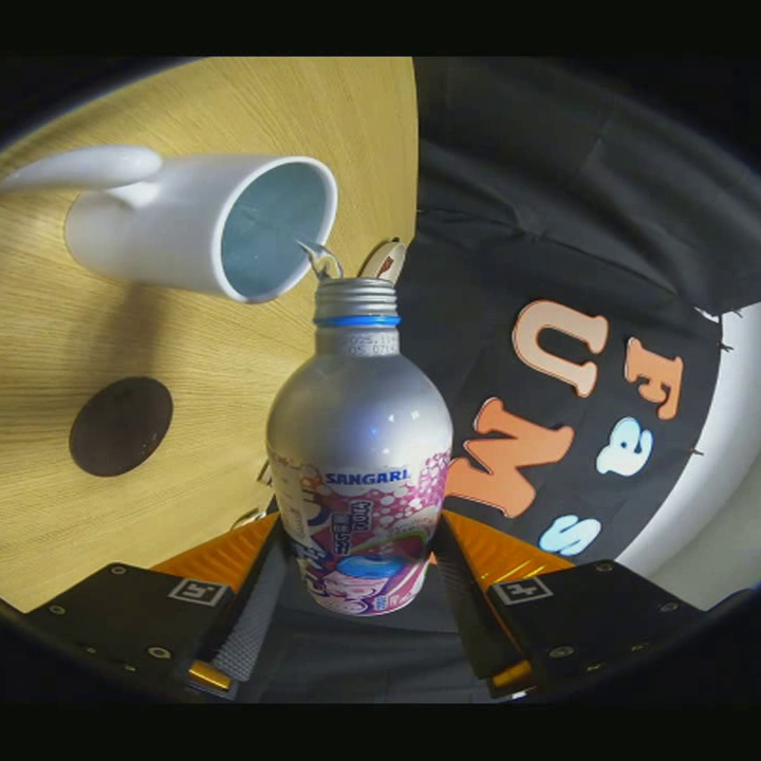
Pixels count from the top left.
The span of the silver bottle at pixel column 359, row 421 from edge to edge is 6.1 cm.
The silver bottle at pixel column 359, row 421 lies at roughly 10.0 cm from the camera.
